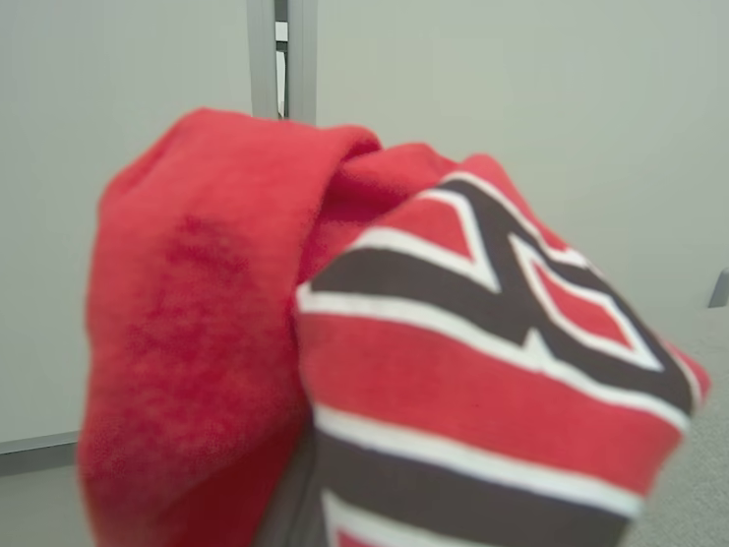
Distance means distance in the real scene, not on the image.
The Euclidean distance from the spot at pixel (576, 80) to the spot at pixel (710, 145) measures 14 inches.
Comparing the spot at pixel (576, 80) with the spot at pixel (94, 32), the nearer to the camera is the spot at pixel (94, 32).
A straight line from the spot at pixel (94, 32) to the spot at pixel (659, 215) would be 38 inches long.
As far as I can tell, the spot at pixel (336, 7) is 24 inches from the camera.
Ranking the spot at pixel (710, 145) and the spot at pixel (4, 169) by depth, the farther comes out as the spot at pixel (710, 145).
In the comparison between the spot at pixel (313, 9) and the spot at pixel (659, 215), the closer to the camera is the spot at pixel (313, 9).
